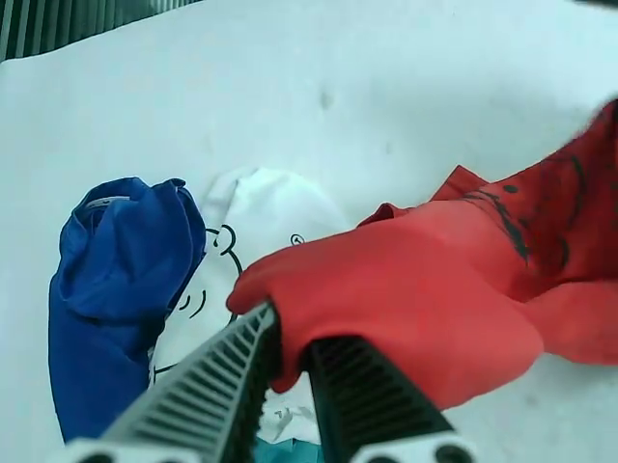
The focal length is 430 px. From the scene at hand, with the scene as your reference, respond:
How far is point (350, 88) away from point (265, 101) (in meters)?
0.079

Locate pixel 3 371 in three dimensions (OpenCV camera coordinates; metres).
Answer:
(-0.290, 0.133, 0.412)

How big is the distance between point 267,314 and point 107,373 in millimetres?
246

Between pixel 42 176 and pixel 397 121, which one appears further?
pixel 42 176

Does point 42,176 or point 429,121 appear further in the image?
point 42,176

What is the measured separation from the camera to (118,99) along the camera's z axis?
0.452 meters

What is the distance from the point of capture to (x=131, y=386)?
30.6 cm

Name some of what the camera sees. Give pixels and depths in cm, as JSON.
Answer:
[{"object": "rumpled blue shirt", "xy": [117, 290], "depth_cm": 33.0}, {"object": "white printed shirt", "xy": [262, 213], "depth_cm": 32.0}]

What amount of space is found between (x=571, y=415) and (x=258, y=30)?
1.325ft

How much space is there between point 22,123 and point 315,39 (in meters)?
0.340

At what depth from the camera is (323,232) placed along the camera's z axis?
1.073ft

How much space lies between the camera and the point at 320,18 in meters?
0.403

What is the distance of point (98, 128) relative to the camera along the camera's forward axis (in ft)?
1.475

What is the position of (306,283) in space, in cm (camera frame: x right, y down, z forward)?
(-0.1, 1.4, 12.2)

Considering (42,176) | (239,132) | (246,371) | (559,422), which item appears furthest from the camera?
(42,176)

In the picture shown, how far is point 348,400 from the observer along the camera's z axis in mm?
92

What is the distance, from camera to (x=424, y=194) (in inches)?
13.19

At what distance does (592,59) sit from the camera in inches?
12.72
